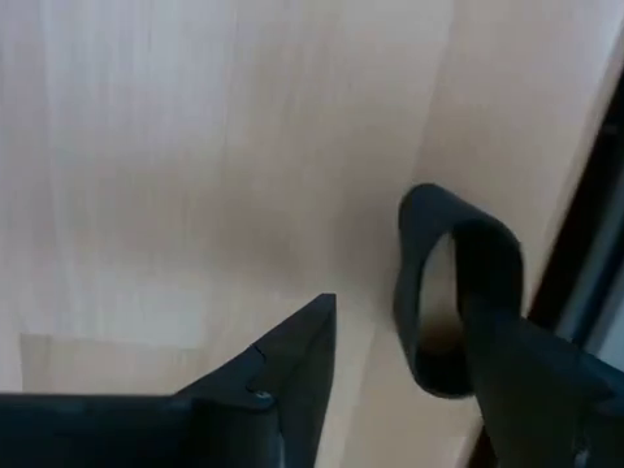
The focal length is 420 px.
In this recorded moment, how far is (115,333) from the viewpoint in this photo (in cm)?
12.7

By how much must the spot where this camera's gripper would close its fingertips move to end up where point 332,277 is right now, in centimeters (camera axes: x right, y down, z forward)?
(-1.3, -0.7, 1.6)

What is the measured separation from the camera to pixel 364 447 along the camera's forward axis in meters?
0.15

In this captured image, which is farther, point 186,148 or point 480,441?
point 186,148

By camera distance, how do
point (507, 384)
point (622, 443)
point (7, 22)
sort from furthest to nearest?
point (7, 22) → point (507, 384) → point (622, 443)

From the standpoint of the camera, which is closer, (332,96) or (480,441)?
(480,441)

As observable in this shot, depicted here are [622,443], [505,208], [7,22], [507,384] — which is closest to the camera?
[622,443]

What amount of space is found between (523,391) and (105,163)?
0.339 feet

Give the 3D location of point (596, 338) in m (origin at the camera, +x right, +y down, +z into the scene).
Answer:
(0.097, 0.036, 0.134)

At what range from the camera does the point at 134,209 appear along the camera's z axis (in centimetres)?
11.3

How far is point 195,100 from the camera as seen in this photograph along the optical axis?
4.07 inches

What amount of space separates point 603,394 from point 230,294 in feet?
0.31

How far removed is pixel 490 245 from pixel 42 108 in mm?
111

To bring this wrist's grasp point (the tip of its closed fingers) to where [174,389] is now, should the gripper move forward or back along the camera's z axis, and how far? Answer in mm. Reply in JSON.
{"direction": "forward", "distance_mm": 28}

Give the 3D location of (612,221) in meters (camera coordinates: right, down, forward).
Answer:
(0.089, -0.004, 0.116)

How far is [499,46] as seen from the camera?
102 millimetres

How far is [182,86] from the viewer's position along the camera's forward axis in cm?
10.2

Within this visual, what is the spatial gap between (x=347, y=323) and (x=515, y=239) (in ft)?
0.19

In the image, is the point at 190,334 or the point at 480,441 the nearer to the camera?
the point at 480,441

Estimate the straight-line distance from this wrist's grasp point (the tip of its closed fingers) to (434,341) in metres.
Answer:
0.02

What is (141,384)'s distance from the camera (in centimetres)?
13.5

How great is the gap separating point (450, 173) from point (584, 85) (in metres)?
0.04

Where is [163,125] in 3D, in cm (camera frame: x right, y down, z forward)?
(-3.6, -2.6, 10.5)

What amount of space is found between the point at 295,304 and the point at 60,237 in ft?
0.21

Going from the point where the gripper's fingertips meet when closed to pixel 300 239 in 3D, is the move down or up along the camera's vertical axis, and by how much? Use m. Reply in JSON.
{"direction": "up", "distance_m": 0.019}

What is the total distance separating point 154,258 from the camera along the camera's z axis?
11.8 cm

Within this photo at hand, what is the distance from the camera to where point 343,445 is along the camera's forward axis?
0.15 m
